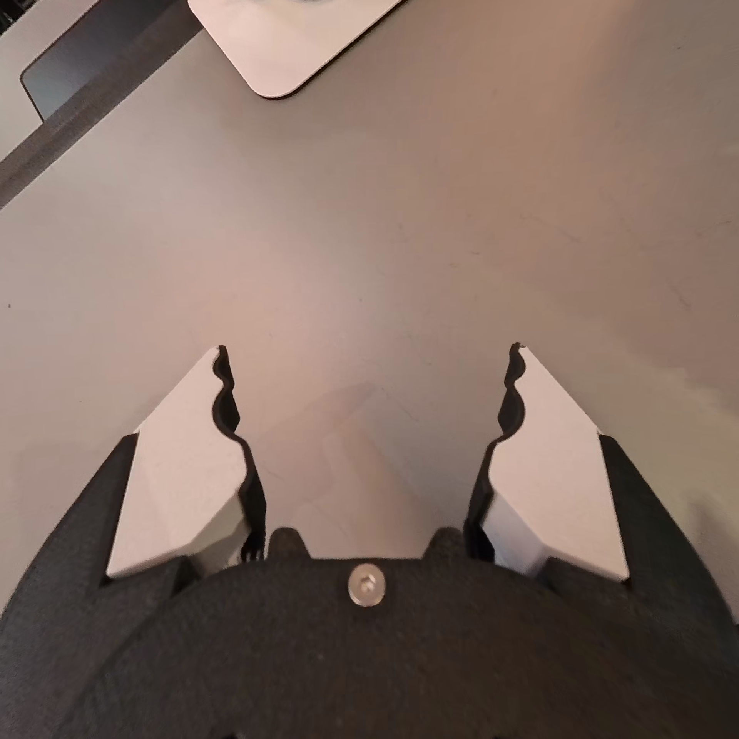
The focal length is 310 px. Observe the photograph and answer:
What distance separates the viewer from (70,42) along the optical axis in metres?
0.31

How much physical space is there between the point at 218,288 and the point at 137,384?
4.04 inches

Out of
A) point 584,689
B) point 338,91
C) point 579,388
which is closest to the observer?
point 584,689

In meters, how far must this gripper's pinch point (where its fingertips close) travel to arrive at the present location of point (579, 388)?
0.14

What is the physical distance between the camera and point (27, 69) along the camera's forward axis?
319 mm

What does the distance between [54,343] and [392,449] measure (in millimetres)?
307

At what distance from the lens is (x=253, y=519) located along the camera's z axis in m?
0.07

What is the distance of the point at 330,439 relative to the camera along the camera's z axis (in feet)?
0.71

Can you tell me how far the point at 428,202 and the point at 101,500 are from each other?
9.38 inches

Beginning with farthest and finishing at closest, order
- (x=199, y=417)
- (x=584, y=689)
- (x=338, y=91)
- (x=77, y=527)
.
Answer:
(x=338, y=91) → (x=199, y=417) → (x=77, y=527) → (x=584, y=689)

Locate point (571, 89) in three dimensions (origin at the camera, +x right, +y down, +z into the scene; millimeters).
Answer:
(139, -193, 213)

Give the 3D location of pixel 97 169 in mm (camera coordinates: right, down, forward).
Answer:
(-250, -183, 285)

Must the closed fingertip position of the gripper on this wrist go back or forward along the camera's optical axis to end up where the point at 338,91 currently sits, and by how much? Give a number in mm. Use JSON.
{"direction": "forward", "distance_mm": 96}

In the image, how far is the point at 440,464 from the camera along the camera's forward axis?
202 mm

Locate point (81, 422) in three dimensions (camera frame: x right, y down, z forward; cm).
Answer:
(-23.8, 4.4, 25.7)

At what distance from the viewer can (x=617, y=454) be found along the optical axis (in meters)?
0.08

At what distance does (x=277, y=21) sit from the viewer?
26.1cm

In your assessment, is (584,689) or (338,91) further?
(338,91)

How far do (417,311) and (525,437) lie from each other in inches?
5.82

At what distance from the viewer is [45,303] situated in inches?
10.95

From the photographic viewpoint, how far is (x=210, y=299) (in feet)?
0.81

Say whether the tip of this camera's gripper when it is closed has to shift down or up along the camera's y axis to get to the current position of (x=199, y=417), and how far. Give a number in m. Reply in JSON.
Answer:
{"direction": "down", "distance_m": 0.029}

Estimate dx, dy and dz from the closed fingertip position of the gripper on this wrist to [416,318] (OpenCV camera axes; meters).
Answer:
(0.032, -0.020, 0.064)

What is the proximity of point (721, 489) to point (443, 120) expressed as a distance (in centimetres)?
29.2

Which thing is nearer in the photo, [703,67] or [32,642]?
[32,642]

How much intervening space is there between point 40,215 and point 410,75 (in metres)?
0.35

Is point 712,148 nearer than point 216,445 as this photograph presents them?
No
